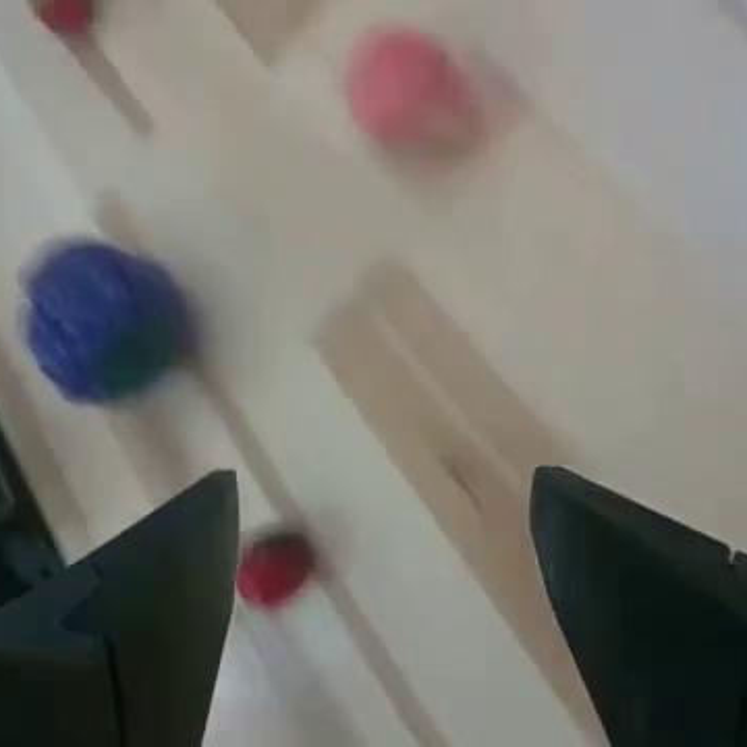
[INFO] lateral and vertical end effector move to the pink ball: Right by 11mm / up by 63mm.
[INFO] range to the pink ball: 166mm.
